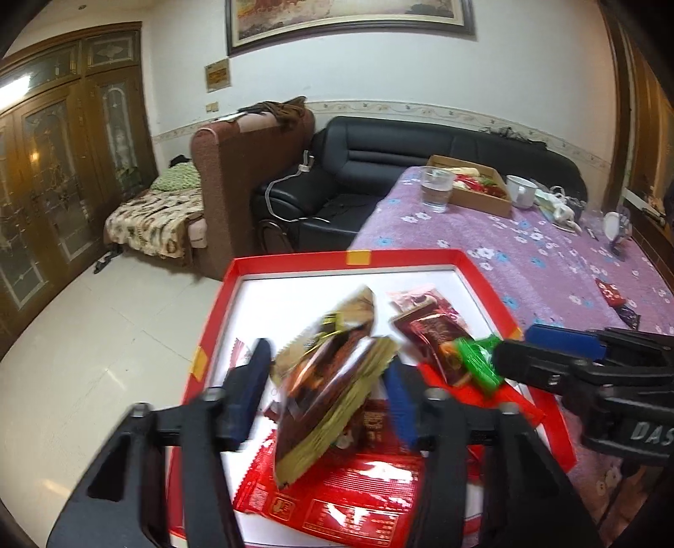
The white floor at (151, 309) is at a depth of 1.31 m.
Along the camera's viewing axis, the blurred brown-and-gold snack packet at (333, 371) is 0.10 m out.
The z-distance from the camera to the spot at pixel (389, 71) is 1.28 m.
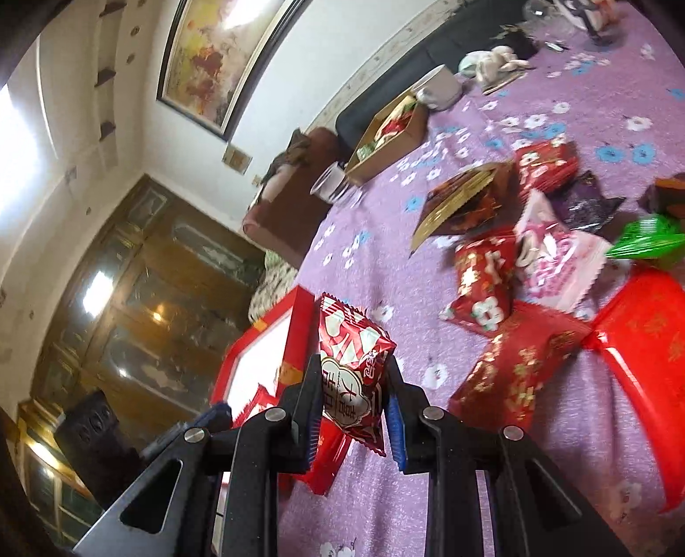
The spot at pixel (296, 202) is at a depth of 1.45 m.
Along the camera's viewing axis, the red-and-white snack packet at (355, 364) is 0.09 m out.
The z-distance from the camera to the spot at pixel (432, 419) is 0.07 m.
